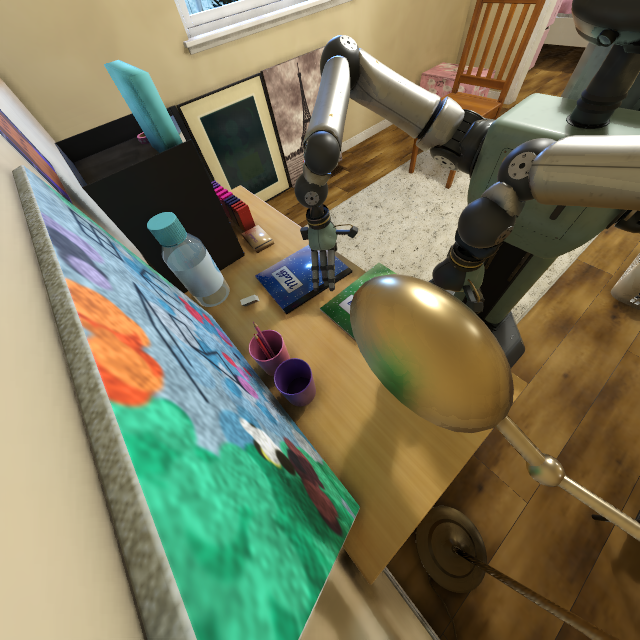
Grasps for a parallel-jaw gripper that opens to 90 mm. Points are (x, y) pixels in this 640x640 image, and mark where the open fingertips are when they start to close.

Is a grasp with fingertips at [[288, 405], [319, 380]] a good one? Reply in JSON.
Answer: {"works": true}

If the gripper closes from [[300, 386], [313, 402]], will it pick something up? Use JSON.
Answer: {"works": true}

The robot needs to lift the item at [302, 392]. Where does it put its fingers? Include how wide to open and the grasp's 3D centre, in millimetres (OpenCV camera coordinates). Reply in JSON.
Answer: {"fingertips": [[287, 406], [320, 380]], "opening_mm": 85, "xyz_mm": [-33, 153, 545]}

